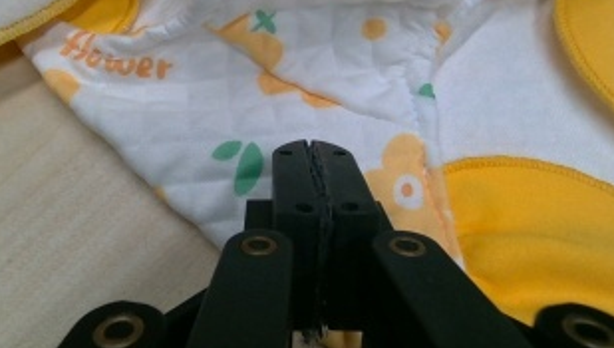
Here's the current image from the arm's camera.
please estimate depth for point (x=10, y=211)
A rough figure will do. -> 10 cm
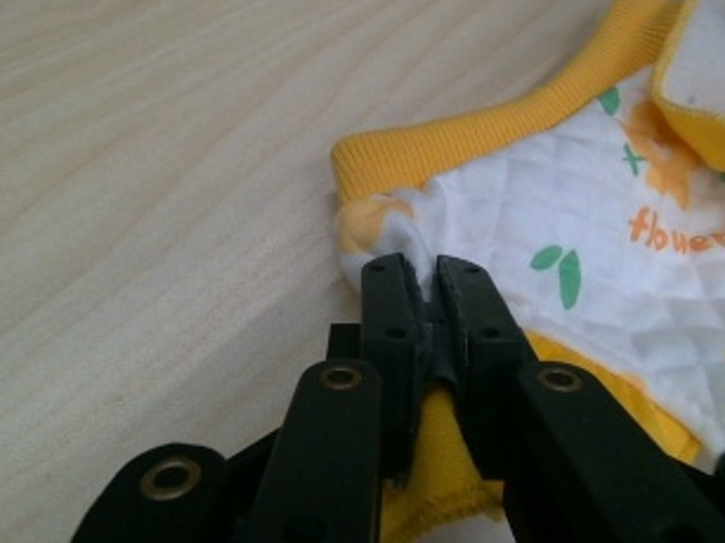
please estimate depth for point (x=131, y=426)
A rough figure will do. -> 11 cm
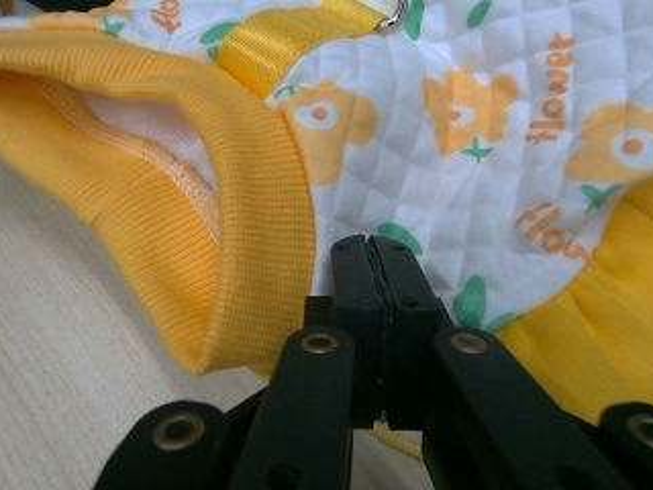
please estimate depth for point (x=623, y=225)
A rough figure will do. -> 10 cm
